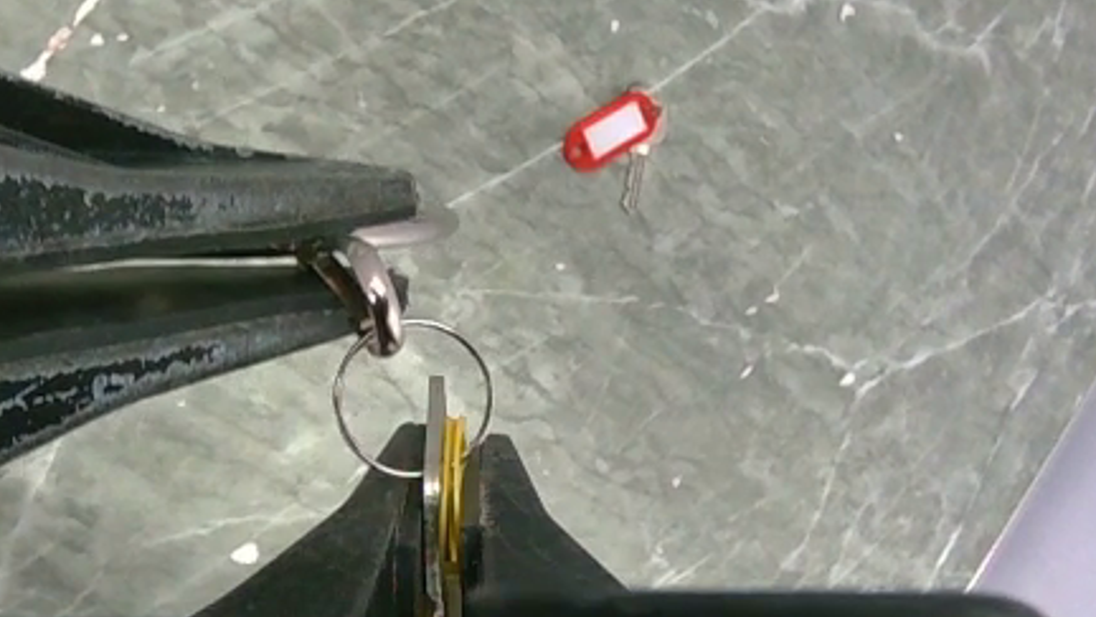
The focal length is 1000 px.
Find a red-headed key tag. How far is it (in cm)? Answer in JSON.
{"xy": [622, 125], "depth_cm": 44.4}
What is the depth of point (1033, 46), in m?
0.572
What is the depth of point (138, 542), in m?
0.382
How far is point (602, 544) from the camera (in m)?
0.490
